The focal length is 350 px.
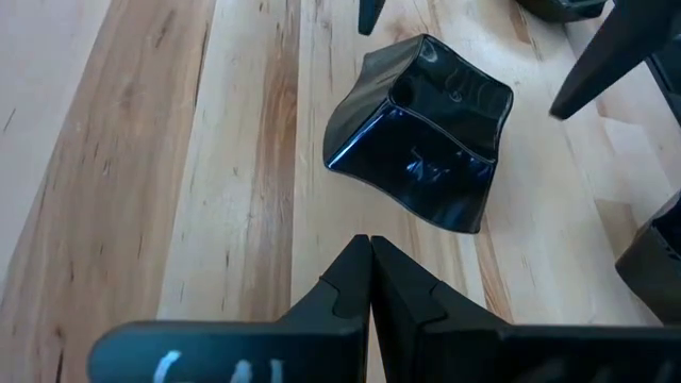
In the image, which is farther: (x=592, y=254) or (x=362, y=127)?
(x=592, y=254)

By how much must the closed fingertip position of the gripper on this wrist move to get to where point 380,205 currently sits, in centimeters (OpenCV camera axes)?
(0.7, -1.4, 4.7)

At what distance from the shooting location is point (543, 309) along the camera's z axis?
16.2cm

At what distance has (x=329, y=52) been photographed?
0.613 feet

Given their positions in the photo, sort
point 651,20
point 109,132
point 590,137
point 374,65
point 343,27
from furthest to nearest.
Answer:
point 590,137
point 343,27
point 374,65
point 109,132
point 651,20

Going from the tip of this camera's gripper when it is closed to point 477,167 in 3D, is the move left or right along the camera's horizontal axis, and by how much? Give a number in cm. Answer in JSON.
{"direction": "right", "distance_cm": 4.6}

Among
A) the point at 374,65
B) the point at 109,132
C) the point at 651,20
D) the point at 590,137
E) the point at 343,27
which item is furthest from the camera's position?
the point at 590,137

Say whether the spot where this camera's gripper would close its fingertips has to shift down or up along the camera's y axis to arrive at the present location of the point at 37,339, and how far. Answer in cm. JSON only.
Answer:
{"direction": "down", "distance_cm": 2.3}

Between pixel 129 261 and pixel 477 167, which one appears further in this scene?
pixel 477 167

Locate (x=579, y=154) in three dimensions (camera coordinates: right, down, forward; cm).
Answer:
(15.4, -2.6, 22.2)

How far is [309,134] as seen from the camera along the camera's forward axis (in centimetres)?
16.0

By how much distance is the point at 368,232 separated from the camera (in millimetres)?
149

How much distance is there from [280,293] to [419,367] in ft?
0.247

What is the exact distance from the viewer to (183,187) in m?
0.131

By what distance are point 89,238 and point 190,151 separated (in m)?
0.047

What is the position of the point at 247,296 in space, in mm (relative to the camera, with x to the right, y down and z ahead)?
(-34, 36, 123)

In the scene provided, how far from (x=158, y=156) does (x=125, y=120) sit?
0.067 ft

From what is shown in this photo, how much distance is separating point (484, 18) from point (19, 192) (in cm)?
28.7

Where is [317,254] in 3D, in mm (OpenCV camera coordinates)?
(-10, 24, 138)

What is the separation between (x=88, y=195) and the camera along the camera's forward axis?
4.70 inches

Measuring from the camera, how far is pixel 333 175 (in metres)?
0.155

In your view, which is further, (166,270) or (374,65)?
(374,65)

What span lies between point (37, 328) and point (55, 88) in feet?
0.290

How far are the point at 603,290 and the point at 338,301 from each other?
183mm

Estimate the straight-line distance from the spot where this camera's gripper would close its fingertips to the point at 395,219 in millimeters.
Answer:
49

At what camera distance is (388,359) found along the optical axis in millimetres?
80

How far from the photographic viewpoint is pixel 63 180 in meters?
0.119
